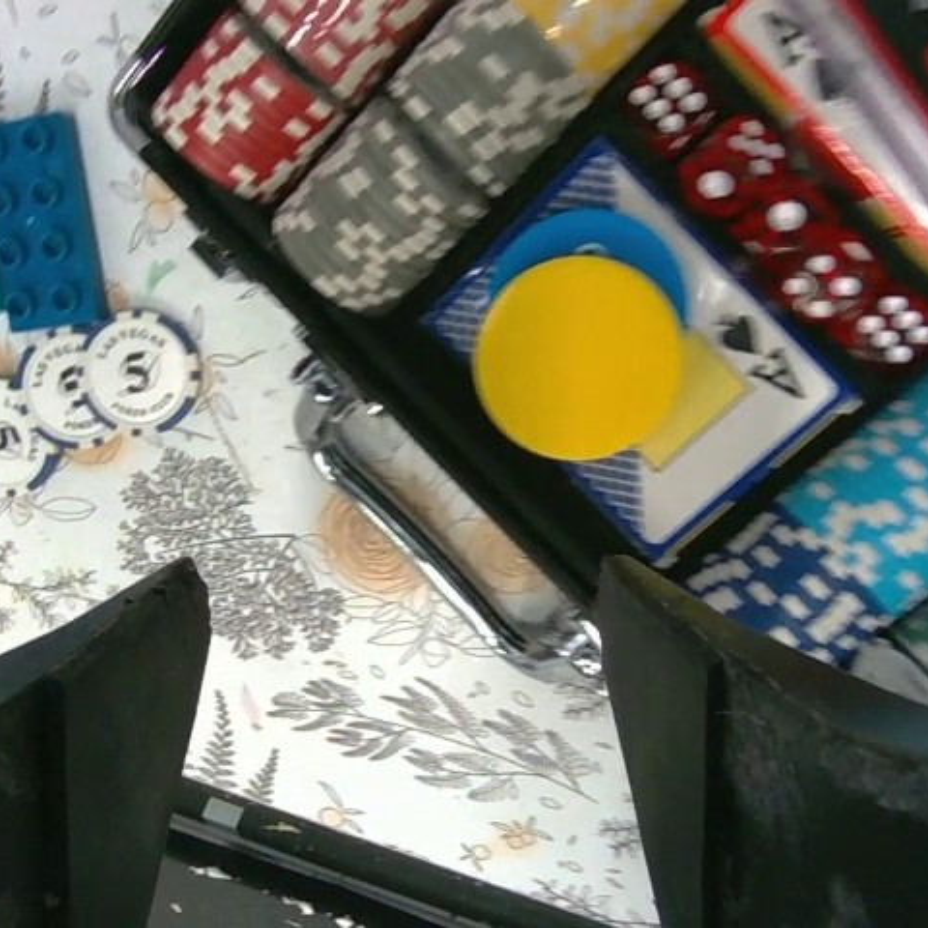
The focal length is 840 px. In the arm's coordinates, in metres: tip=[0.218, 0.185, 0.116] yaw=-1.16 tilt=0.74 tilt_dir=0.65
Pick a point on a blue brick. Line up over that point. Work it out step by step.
Blue brick: pixel (26, 153)
Spot straight below the gripper: (464, 499)
Offset right in the image ≈ -0.138 m
Offset up in the image ≈ 0.098 m
Image right, in the arm's axes = (cos(yaw), sin(yaw)) = (cos(-1.16), sin(-1.16)) = (0.399, -0.917)
Image up, in the arm's axes = (-sin(yaw), cos(yaw)) = (0.917, 0.399)
Move = offset right · image right + offset up · image up = -0.138 · (0.399, -0.917) + 0.098 · (0.917, 0.399) = (0.035, 0.166) m
New position = tip + move = (0.218, 0.185) + (0.035, 0.166) = (0.253, 0.351) m
Length of the move = √(0.035² + 0.166²) = 0.170 m
Lined up before moving (within 0.02 m)? 0.170 ≥ 0.02, so no
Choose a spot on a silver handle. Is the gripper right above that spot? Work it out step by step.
Silver handle: pixel (550, 652)
Spot straight below the gripper: (464, 499)
Offset right in the image ≈ 0.021 m
Offset up in the image ≈ -0.055 m
Image right, in the arm's axes = (cos(yaw), sin(yaw)) = (cos(-1.16), sin(-1.16)) = (0.399, -0.917)
Image up, in the arm's axes = (-sin(yaw), cos(yaw)) = (0.917, 0.399)
Move = offset right · image right + offset up · image up = 0.021 · (0.399, -0.917) + (-0.055) · (0.917, 0.399) = (-0.042, -0.041) m
New position = tip + move = (0.218, 0.185) + (-0.042, -0.041) = (0.176, 0.144) m
Length of the move = √((-0.042)² + (-0.041)²) = 0.059 m
Lined up (within 0.02 m)? 0.059 ≥ 0.02, so no
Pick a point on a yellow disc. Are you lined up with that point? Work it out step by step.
Yellow disc: pixel (577, 358)
Spot straight below the gripper: (464, 499)
Offset right in the image ≈ 0.028 m
Offset up in the image ≈ 0.037 m
Image right, in the arm's axes = (cos(yaw), sin(yaw)) = (cos(-1.16), sin(-1.16)) = (0.399, -0.917)
Image up, in the arm's axes = (-sin(yaw), cos(yaw)) = (0.917, 0.399)
Move = offset right · image right + offset up · image up = 0.028 · (0.399, -0.917) + 0.037 · (0.917, 0.399) = (0.045, -0.011) m
New position = tip + move = (0.218, 0.185) + (0.045, -0.011) = (0.263, 0.174) m
Length of the move = √(0.045² + (-0.011)²) = 0.046 m
Lined up (within 0.02 m)? 0.046 ≥ 0.02, so no
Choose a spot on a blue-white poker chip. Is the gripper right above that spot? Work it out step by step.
Blue-white poker chip: pixel (2, 455)
Spot straight below the gripper: (464, 499)
Offset right in the image ≈ -0.162 m
Offset up in the image ≈ 0.004 m
Image right, in the arm's axes = (cos(yaw), sin(yaw)) = (cos(-1.16), sin(-1.16)) = (0.399, -0.917)
Image up, in the arm's axes = (-sin(yaw), cos(yaw)) = (0.917, 0.399)
Move = offset right · image right + offset up · image up = -0.162 · (0.399, -0.917) + 0.004 · (0.917, 0.399) = (-0.061, 0.150) m
New position = tip + move = (0.218, 0.185) + (-0.061, 0.150) = (0.157, 0.335) m
Length of the move = √((-0.061)² + 0.150²) = 0.162 m
Lined up (within 0.02 m)? 0.162 ≥ 0.02, so no
